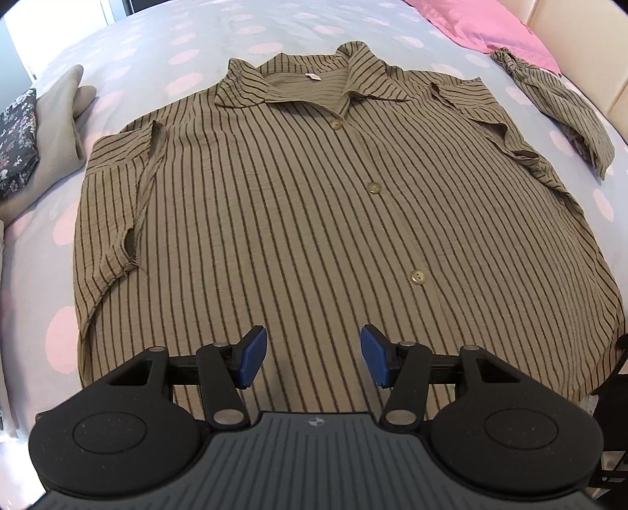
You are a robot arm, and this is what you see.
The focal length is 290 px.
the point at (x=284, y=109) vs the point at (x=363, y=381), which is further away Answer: point at (x=284, y=109)
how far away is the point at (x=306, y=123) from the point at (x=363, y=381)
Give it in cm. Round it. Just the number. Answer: 29
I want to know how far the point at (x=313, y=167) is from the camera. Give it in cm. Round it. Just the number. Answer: 29
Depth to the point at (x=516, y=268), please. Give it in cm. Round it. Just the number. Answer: 24
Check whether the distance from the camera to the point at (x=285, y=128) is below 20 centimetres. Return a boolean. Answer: False
